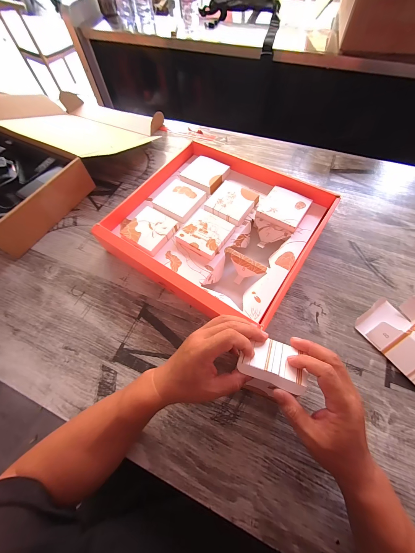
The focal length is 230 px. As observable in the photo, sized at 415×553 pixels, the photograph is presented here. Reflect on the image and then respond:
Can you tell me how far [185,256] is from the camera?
1.437ft

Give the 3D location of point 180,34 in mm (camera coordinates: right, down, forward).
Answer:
(-99, -900, 842)

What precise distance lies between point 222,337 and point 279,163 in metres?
0.53

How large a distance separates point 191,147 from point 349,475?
2.147ft

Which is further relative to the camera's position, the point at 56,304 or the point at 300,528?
the point at 56,304

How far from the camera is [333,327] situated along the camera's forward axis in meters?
0.40

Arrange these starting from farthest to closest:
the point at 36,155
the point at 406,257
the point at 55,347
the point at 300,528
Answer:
1. the point at 36,155
2. the point at 406,257
3. the point at 55,347
4. the point at 300,528

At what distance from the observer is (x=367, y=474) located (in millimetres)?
240

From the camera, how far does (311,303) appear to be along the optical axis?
1.374ft

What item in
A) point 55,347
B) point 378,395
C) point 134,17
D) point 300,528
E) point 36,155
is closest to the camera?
point 300,528

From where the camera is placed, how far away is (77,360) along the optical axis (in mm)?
395

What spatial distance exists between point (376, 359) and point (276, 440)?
20.8cm

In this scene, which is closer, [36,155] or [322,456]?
[322,456]

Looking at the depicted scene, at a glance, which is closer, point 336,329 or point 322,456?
point 322,456

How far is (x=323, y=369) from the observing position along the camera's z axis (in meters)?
0.26

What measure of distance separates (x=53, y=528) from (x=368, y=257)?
608mm

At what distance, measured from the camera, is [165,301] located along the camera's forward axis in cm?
43.8

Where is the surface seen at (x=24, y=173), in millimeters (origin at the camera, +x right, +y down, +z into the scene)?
(-465, -262, 574)

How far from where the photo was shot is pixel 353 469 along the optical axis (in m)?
0.24

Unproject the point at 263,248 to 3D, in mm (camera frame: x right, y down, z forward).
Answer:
(114, -58, 463)

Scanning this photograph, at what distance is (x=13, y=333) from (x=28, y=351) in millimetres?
52

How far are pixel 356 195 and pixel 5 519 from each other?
77.2 cm

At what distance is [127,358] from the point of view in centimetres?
39.2
